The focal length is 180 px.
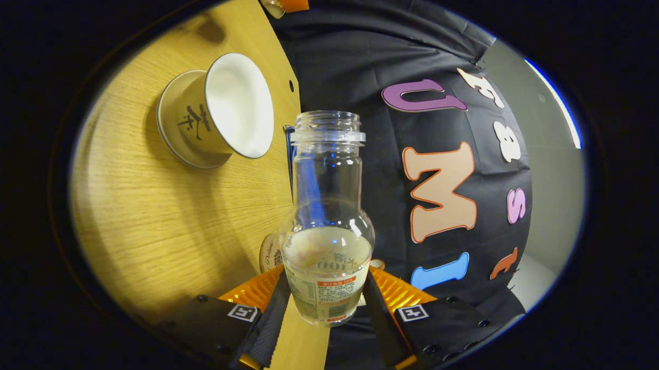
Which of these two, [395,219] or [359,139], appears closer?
[359,139]

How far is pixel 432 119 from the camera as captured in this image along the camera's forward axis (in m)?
0.564

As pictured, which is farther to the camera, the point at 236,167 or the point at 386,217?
the point at 386,217

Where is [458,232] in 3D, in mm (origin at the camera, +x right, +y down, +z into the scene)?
(510, 205, 513)

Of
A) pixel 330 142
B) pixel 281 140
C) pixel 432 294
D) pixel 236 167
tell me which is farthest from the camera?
pixel 432 294

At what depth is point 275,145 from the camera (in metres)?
0.341

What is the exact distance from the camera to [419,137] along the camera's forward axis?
1.867ft

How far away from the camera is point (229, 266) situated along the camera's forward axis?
13.0 cm

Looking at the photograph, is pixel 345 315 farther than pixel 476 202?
No

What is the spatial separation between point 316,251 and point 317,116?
81mm

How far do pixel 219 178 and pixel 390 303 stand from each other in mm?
193

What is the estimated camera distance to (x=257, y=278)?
0.344 ft

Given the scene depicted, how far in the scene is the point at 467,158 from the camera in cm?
53.0

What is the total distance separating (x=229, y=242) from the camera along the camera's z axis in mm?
145

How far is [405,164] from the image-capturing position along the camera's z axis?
0.572m

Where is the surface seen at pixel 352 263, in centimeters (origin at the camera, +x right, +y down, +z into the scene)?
(1.3, 5.0, 8.7)

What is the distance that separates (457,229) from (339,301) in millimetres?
659

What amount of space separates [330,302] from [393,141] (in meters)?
0.612

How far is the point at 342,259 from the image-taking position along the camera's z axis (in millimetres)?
86

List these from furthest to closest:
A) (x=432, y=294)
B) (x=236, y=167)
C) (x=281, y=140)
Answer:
1. (x=432, y=294)
2. (x=281, y=140)
3. (x=236, y=167)

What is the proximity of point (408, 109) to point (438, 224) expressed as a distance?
0.515 metres

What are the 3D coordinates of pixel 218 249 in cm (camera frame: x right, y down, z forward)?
(-10.4, 6.7, 12.5)

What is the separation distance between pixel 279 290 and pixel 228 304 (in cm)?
4.0
